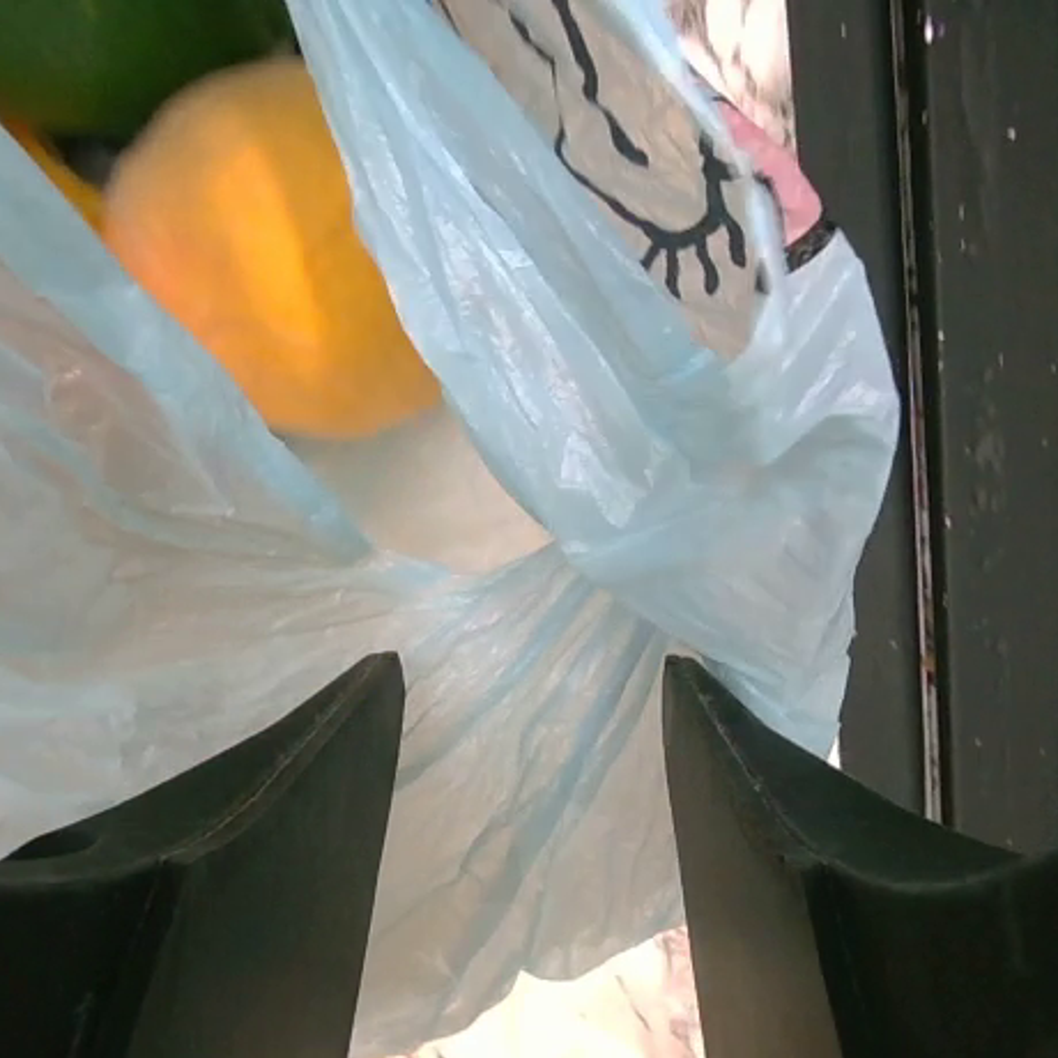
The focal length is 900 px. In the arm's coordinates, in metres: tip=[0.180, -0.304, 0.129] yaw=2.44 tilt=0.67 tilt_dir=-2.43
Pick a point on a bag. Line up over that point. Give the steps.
Bag: pixel (88, 580)
Going straight down, the gripper lands at: (500, 550)
Offset right in the image ≈ -0.088 m
Offset up in the image ≈ 0.008 m, after correcting for the viewing angle (in raw pixels, the point is below the landing spot)
Image right, in the arm's axes = (cos(yaw), sin(yaw)) = (cos(2.44), sin(2.44)) = (-0.764, 0.645)
Image up, in the arm's axes = (-sin(yaw), cos(yaw)) = (-0.645, -0.764)
Move = offset right × image right + offset up × image up = -0.088 × (-0.764, 0.645) + 0.008 × (-0.645, -0.764) = (0.062, -0.063) m
New position = tip + move = (0.180, -0.304) + (0.062, -0.063) = (0.242, -0.367) m
Length of the move = √(0.062² + (-0.063)²) = 0.088 m
Lined up to begin with (within 0.02 m)? 0.088 ≥ 0.02, so no
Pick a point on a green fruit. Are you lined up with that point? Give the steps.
Green fruit: pixel (72, 67)
Going straight down, the gripper lands at: (500, 550)
Offset right in the image ≈ -0.082 m
Offset up in the image ≈ 0.108 m
Image right, in the arm's axes = (cos(yaw), sin(yaw)) = (cos(2.44), sin(2.44)) = (-0.764, 0.645)
Image up, in the arm's axes = (-sin(yaw), cos(yaw)) = (-0.645, -0.764)
Move = offset right × image right + offset up × image up = -0.082 × (-0.764, 0.645) + 0.108 × (-0.645, -0.764) = (-0.007, -0.135) m
New position = tip + move = (0.180, -0.304) + (-0.007, -0.135) = (0.173, -0.439) m
Length of the move = √((-0.007)² + (-0.135)²) = 0.135 m
Lined up (within 0.02 m)? 0.135 ≥ 0.02, so no
